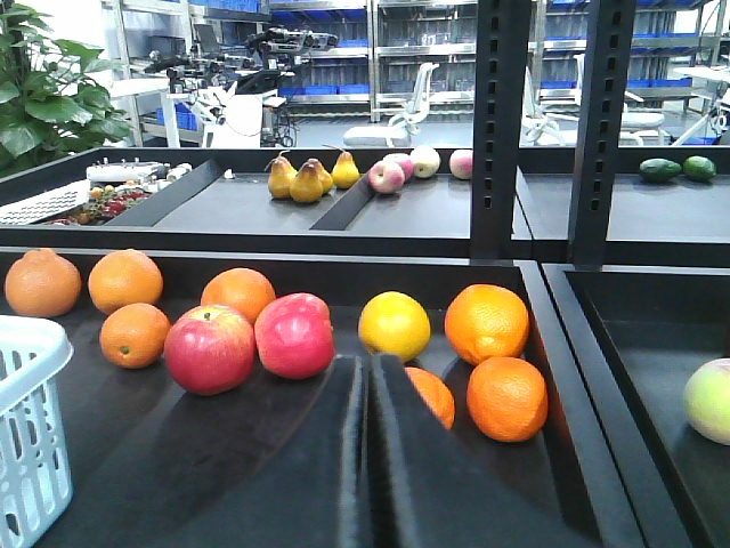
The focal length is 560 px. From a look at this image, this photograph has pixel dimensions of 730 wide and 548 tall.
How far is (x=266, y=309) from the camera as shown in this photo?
622 millimetres

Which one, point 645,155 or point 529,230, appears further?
point 645,155

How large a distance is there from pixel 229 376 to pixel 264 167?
1056mm

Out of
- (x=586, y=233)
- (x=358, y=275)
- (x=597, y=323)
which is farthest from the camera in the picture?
(x=358, y=275)

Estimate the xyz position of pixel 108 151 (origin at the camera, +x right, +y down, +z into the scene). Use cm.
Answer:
(-72.5, -29.5, 161.4)

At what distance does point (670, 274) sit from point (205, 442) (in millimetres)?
571

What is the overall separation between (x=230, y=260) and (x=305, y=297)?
226mm

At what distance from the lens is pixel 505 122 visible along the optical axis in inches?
27.94

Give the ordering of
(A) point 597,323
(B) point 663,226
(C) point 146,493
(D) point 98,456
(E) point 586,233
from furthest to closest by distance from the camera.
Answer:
(B) point 663,226, (E) point 586,233, (A) point 597,323, (D) point 98,456, (C) point 146,493

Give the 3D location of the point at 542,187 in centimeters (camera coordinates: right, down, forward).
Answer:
(41.7, -16.1, 135.1)

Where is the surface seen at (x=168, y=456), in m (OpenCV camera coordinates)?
(-0.181, 0.183, 0.523)

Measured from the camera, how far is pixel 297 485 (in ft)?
0.234

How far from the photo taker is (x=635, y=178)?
137.9cm

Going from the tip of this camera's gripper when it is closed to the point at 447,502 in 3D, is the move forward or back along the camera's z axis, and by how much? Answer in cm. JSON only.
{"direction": "back", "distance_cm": 5.3}

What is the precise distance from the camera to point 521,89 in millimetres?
713

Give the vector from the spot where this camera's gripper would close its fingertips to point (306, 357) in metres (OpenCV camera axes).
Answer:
(-0.062, 0.076, 0.469)

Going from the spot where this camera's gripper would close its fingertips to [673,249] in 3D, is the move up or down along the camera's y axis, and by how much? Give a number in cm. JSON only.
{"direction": "up", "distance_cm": 3.9}

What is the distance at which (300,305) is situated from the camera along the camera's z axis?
0.608m

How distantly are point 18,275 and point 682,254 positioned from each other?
90.2 cm

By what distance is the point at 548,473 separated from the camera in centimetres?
48.9

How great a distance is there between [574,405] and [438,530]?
0.449 meters

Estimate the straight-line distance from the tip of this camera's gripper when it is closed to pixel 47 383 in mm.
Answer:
371

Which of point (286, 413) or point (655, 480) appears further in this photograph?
point (286, 413)

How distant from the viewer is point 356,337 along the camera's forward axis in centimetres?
72.2

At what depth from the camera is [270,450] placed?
52.7cm

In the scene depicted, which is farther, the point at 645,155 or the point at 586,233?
the point at 645,155

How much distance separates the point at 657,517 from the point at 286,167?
1101 mm
